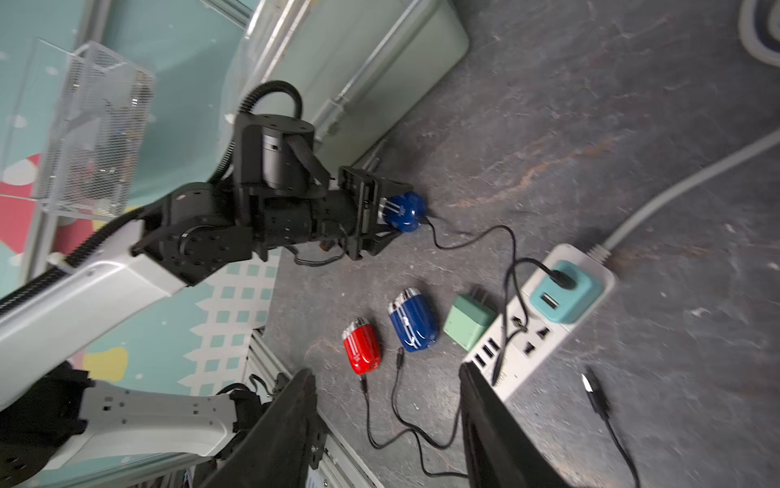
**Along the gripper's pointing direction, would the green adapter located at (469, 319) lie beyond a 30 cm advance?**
no

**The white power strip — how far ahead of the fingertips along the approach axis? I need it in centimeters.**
11.8

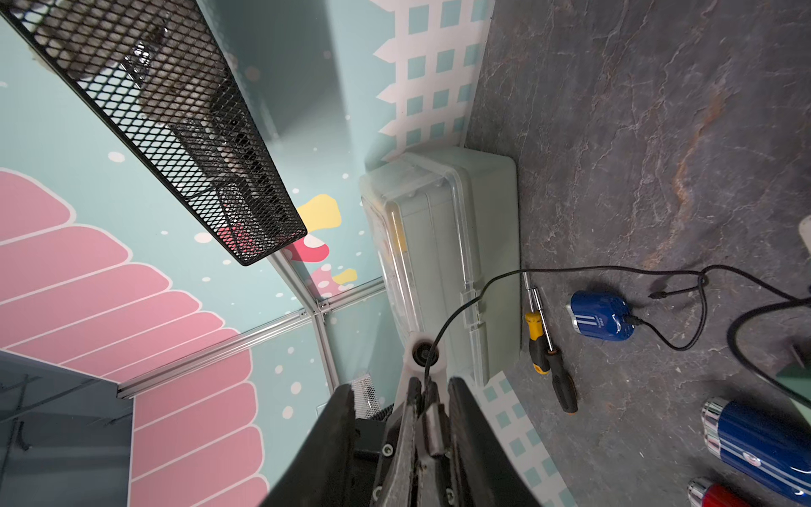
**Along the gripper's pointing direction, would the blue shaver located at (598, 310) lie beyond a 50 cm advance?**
no

